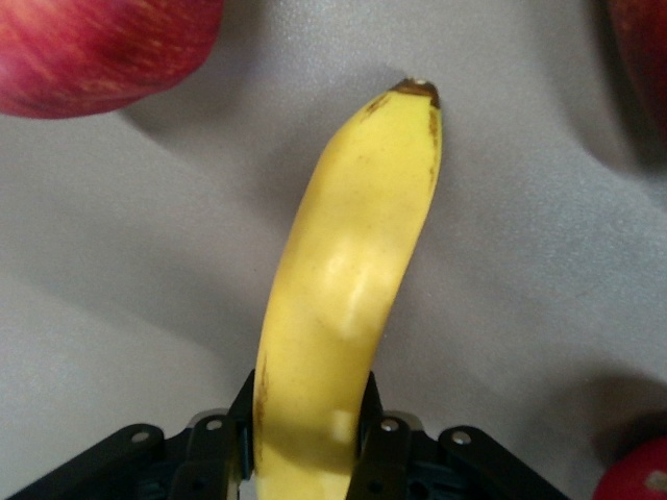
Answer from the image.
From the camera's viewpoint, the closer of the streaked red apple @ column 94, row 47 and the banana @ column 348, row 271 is the streaked red apple.
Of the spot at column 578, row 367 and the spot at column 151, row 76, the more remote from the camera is the spot at column 578, row 367.
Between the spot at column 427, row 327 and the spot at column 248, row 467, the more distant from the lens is the spot at column 427, row 327.
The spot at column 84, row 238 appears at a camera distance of 6.2 inches.
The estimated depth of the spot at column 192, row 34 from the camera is 3.6 inches.
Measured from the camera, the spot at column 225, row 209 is 5.8 inches away.
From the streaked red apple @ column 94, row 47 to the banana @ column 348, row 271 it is 2.9 inches.
